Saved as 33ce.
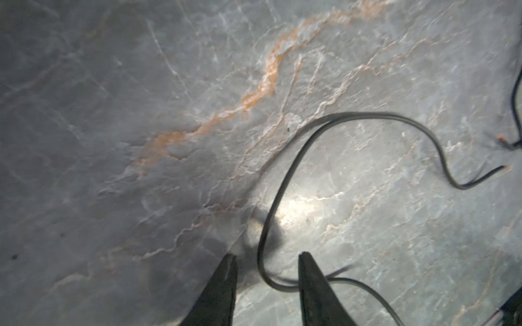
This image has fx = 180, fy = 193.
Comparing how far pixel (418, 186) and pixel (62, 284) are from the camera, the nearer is pixel (62, 284).
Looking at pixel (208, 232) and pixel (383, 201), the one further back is pixel (383, 201).
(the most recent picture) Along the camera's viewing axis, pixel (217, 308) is 62 mm out.
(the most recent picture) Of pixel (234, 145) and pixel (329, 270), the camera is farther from pixel (329, 270).
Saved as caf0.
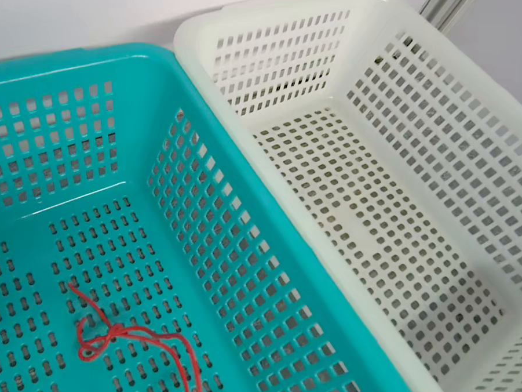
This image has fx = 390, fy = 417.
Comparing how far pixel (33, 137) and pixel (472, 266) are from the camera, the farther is pixel (472, 266).
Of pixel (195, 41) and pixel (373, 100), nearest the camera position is pixel (195, 41).
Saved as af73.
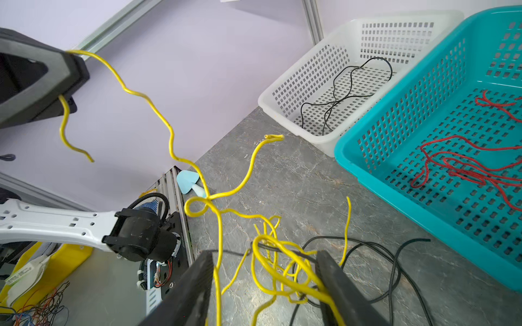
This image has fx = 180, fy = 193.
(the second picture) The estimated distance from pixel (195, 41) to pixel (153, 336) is 207 mm.
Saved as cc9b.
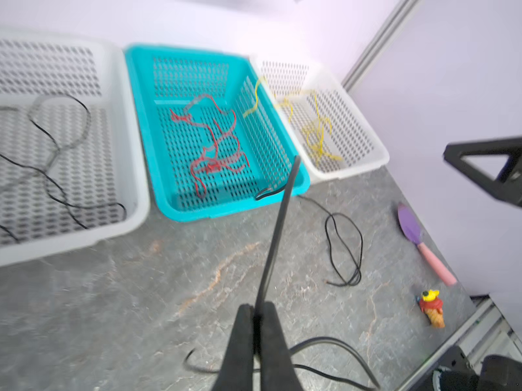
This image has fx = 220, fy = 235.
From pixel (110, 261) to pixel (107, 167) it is 156 mm.
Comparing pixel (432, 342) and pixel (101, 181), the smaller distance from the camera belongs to pixel (101, 181).
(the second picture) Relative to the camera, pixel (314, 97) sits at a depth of 454 mm.
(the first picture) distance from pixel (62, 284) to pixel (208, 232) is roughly 61 mm
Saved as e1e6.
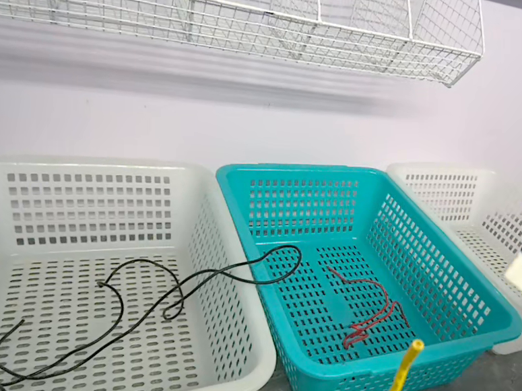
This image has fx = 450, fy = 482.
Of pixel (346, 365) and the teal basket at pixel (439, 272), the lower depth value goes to pixel (346, 365).
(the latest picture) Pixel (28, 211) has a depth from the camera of 585 mm.
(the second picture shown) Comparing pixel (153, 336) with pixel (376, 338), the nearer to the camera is pixel (376, 338).
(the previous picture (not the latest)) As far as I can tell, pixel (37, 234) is 299 mm from the camera.
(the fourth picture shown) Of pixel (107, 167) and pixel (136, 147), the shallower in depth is pixel (136, 147).
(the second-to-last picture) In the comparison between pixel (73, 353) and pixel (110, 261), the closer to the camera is pixel (73, 353).
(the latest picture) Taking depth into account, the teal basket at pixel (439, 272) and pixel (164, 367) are 335 mm apart.
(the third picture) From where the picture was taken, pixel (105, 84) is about 499 mm away.
